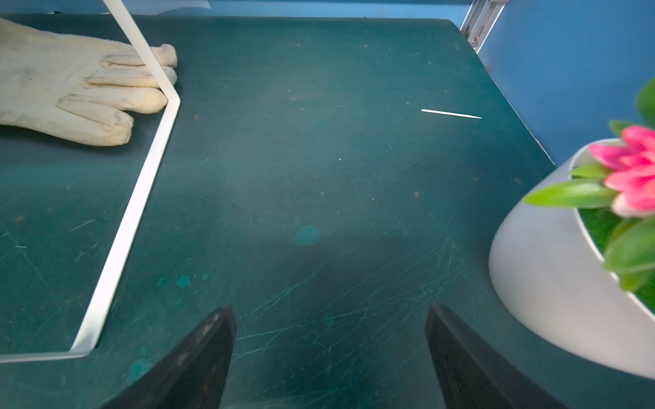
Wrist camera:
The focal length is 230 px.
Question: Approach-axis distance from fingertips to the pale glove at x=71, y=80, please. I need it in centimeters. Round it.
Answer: around 18cm

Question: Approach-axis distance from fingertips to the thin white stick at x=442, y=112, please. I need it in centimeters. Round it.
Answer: around 20cm

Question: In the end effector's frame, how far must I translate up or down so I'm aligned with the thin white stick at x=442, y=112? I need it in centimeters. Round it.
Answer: up: 5cm

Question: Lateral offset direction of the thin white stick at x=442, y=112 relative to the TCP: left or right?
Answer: right

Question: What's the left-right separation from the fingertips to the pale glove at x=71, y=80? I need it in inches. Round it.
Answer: left: 10in

